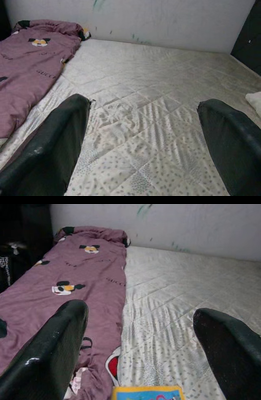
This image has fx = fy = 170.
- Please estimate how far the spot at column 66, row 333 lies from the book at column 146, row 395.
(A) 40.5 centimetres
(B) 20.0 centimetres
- A
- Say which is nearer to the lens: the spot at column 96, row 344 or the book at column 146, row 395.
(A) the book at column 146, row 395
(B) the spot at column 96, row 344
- A
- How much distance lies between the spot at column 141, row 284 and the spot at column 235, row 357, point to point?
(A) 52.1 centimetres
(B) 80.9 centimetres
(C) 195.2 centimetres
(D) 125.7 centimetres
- B
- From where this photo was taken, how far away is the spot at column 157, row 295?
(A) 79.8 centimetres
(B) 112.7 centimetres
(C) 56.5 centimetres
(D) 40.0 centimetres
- A
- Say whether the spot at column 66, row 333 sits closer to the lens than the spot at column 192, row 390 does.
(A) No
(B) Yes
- B
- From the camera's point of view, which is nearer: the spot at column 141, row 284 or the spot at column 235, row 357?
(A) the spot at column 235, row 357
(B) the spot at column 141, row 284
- A
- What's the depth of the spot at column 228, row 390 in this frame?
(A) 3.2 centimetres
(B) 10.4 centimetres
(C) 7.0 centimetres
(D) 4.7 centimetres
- C
